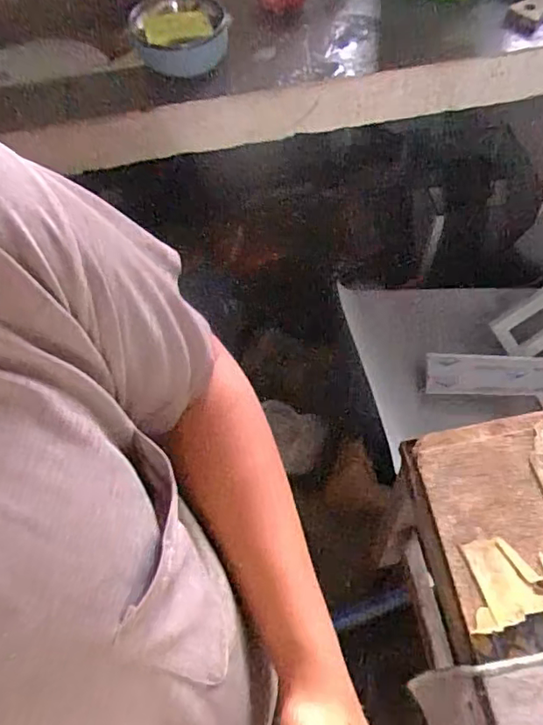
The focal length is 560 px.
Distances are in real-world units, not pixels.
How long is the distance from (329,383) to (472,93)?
64.8cm

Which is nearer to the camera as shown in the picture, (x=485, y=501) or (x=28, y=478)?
(x=28, y=478)

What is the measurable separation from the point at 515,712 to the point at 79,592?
433 mm

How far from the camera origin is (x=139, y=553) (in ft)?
0.85

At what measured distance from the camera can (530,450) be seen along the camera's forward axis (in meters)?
0.59

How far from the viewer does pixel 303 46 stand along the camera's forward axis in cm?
95.5

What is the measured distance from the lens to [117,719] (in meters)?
0.25

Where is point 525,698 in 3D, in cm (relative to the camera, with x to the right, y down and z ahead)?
(21.9, 28.9, 48.6)

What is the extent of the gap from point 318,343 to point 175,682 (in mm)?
992

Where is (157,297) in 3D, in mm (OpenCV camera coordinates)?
(-65, -38, 327)

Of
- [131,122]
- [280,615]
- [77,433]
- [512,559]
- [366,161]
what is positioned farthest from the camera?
[366,161]

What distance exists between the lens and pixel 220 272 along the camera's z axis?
1.22m

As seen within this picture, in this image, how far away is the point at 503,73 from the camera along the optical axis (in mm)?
933

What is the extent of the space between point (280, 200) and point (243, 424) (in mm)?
776

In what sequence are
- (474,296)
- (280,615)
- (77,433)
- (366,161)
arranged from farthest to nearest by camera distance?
(474,296) → (366,161) → (280,615) → (77,433)

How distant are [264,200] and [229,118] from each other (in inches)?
10.04

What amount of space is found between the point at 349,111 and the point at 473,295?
44.4 centimetres

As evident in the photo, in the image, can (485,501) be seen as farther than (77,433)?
Yes

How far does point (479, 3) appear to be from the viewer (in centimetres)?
87.4

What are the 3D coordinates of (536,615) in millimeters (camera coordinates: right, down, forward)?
(246, 234, 520)

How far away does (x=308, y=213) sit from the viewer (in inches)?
44.08

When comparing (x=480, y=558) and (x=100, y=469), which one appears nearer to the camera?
(x=100, y=469)

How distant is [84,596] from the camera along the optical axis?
0.23 meters
